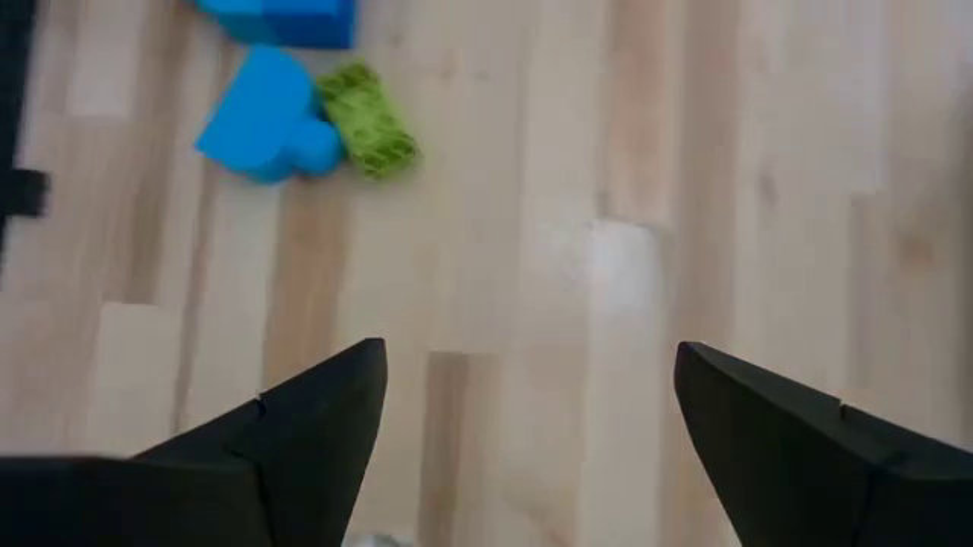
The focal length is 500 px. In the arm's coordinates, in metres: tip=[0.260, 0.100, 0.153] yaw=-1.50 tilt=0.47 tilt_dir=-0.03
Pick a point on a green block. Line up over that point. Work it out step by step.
Green block: pixel (380, 145)
Going straight down, the gripper lands at: (490, 343)
Offset right in the picture ~ -0.059 m
Offset up in the picture ~ 0.103 m
Picture right, in the arm's axes = (cos(yaw), sin(yaw)) = (cos(-1.50), sin(-1.50)) = (0.071, -0.997)
Picture up, in the arm's axes = (-sin(yaw), cos(yaw)) = (0.997, 0.071)
Move = offset right * picture right + offset up * picture up = -0.059 * (0.071, -0.997) + 0.103 * (0.997, 0.071) = (0.099, 0.066) m
Goal = tip + move = (0.260, 0.100) + (0.099, 0.066) = (0.359, 0.166) m
Distance to move = sqrt(0.099**2 + 0.066**2) = 0.119 m
Lined up before moving (within 0.02 m)? 0.119 >= 0.02, so no
